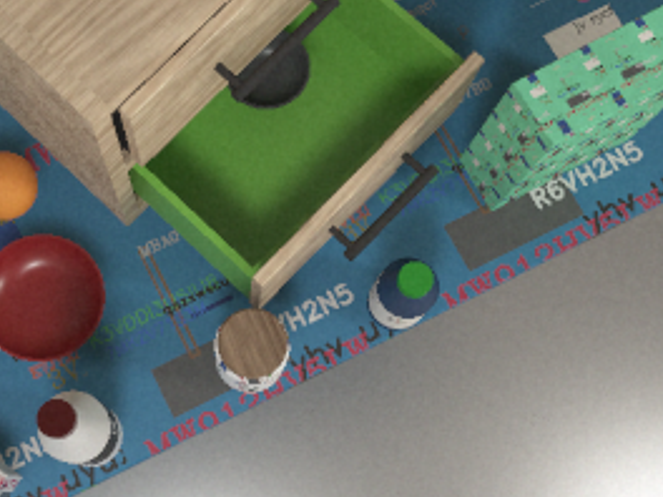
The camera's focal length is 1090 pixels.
### I'm checking: the spot at pixel 315,307 further than 400 millimeters from the camera?
Yes.

### I'm checking: the spot at pixel 277,262 further than 1900 millimeters from the camera?
No.

### I'm checking: the spot at pixel 174,53 further than 400 millimeters from the camera?
Yes.

### I'm checking: the spot at pixel 322,51 further than 850 millimeters from the camera?
Yes.

### I'm checking: the spot at pixel 315,224 further than 2000 millimeters from the camera?
No.

### I'm checking: the spot at pixel 234,114 further than 2000 millimeters from the camera?
No.

### Find the depth of the spot at pixel 606,13. Report lengths in millimetres.
Along the camera's viewing axis, the spot at pixel 606,13 is 1176 millimeters out.

### How much is the distance from the spot at pixel 174,53 to the spot at pixel 315,307, in millimetres?
The distance of the spot at pixel 174,53 from the spot at pixel 315,307 is about 335 millimeters.

